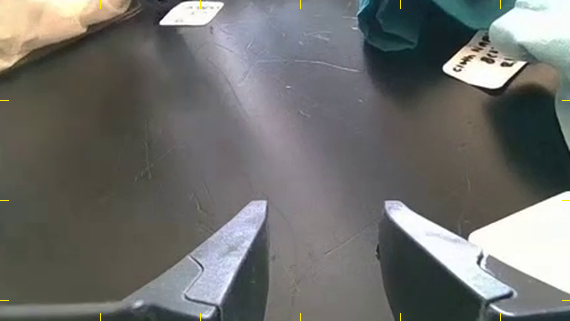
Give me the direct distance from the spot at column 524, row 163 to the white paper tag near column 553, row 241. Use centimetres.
4 centimeters
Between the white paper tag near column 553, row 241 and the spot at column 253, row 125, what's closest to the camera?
the white paper tag near column 553, row 241
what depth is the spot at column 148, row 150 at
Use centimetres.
26 centimeters
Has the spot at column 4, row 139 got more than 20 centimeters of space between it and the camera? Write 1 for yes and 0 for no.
1
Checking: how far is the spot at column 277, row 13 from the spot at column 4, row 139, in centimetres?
22 centimeters
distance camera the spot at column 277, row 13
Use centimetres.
33 centimeters
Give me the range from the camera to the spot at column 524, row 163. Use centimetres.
19 centimeters
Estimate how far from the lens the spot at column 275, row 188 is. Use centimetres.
21 centimeters
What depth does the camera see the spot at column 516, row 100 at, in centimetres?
21 centimeters
